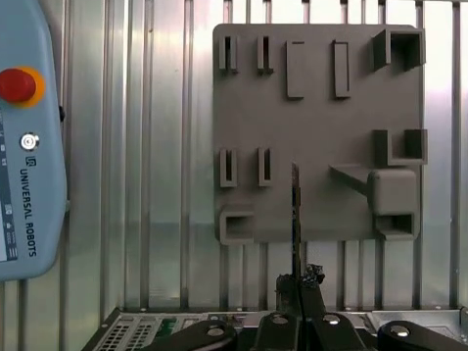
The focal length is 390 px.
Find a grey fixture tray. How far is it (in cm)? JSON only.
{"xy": [322, 97], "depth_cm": 38.9}
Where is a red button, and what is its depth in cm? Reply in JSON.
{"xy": [15, 85], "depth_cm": 32.8}
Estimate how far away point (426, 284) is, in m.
0.40
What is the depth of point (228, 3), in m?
0.39
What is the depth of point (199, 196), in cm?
38.9
